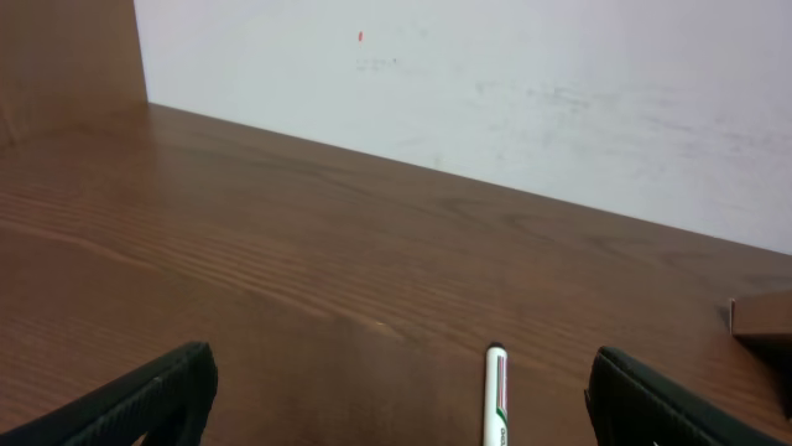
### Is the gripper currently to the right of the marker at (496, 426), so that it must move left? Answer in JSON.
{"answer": false}

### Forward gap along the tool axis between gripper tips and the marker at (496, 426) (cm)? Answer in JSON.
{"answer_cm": 10.1}

